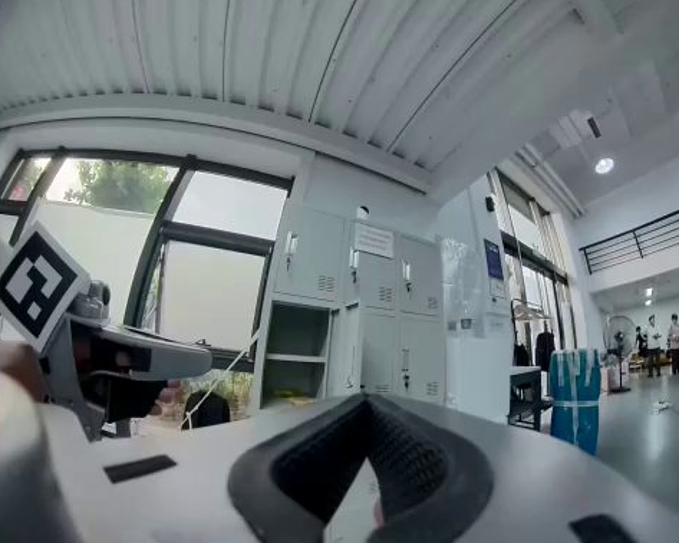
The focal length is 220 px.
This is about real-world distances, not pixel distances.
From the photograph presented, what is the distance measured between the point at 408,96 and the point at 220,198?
1652mm

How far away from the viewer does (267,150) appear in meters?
1.572

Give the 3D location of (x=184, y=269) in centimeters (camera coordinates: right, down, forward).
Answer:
(-115.9, -2.7, 148.4)

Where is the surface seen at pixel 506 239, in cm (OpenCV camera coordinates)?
(252.4, -53.4, 272.9)

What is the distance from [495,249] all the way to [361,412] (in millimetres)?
2727

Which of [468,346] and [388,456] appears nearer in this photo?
[388,456]

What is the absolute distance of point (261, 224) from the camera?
5.666ft

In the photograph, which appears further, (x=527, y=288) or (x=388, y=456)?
(x=527, y=288)

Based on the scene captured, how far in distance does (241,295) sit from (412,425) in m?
1.680

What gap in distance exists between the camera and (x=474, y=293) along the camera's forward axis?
1.246 meters

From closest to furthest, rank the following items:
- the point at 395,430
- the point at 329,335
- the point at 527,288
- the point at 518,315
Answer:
the point at 395,430 < the point at 329,335 < the point at 518,315 < the point at 527,288

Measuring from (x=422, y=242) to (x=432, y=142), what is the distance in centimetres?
111.8

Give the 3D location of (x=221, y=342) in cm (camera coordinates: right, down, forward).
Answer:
(-85.9, 49.7, 145.5)

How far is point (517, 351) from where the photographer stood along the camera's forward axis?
172.9cm

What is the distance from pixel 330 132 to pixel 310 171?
1.333ft

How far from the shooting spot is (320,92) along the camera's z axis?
1364 mm

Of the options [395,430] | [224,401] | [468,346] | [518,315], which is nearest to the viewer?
[395,430]

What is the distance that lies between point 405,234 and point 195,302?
150.5cm

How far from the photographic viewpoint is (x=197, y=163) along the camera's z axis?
1.638 m

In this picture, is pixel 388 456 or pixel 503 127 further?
pixel 503 127

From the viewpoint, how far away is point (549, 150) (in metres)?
2.989

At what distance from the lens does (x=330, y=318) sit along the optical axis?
34.61 inches

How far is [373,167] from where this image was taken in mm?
1784
